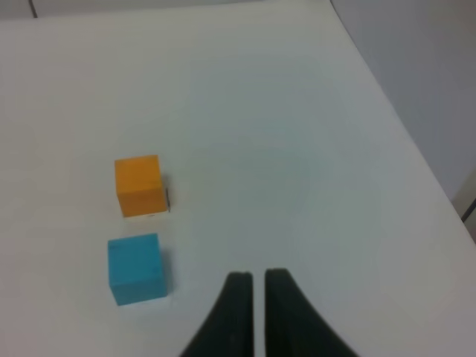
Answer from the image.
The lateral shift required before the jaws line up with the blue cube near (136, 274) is 8 cm left.
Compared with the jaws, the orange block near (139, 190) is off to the left.
